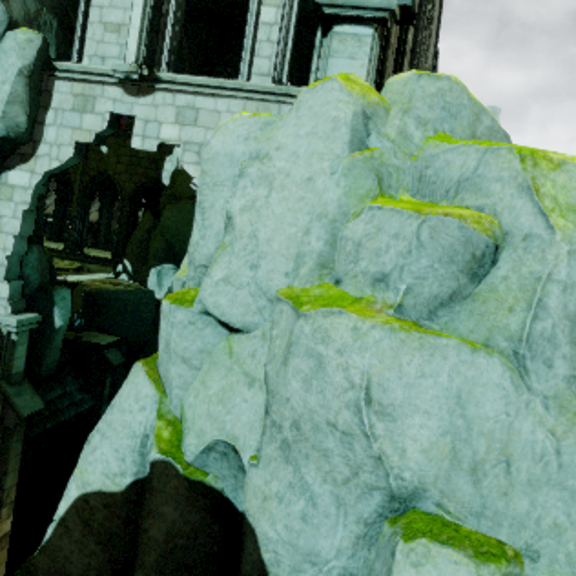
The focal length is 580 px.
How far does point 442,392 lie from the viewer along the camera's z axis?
5485 mm

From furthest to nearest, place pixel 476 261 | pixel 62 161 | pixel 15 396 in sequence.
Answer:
pixel 15 396
pixel 62 161
pixel 476 261

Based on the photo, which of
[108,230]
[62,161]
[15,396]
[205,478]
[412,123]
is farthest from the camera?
[108,230]

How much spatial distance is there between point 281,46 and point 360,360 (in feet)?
32.3

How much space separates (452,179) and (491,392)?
253cm

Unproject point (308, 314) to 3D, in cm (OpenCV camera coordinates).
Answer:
(23, 24, 602)

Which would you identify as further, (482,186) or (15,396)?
(15,396)

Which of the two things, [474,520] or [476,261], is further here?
[476,261]

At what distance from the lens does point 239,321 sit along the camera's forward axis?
7.80 m

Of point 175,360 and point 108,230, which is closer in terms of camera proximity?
point 175,360

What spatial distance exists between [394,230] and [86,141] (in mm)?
10668

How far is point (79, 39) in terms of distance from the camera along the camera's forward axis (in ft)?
46.4

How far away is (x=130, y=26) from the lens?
524 inches

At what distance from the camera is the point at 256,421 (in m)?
7.13

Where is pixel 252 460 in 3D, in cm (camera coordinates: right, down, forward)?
(-37, 187, 681)

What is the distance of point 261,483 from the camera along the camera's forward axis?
6.61m

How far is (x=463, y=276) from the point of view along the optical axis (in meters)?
5.95

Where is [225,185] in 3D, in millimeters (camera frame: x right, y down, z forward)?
(-898, -1544, 8458)

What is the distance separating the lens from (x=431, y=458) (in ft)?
17.9

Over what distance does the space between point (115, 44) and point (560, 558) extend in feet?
45.6

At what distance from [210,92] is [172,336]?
726 centimetres

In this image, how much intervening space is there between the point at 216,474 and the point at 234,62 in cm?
2609

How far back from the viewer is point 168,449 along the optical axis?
8111 mm
